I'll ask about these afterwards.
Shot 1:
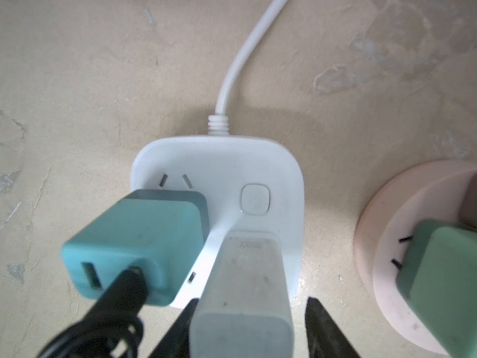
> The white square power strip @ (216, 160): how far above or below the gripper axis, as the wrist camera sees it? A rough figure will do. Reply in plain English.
A correction of 49 mm up.
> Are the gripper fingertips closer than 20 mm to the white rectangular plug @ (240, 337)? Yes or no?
no
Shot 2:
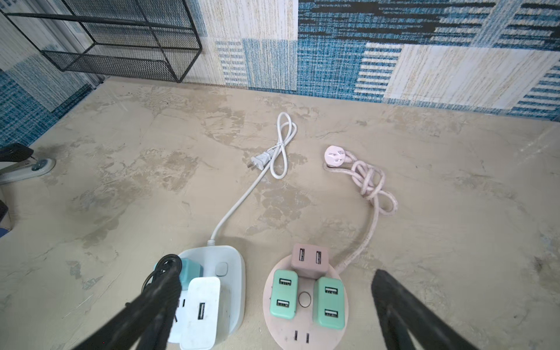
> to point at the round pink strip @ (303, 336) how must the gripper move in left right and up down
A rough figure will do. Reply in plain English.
Jog 30 mm right and 159 mm down.
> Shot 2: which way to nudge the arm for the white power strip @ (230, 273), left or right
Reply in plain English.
From what I can see, left.
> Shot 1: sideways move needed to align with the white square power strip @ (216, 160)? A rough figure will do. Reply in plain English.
18 mm left, more or less.
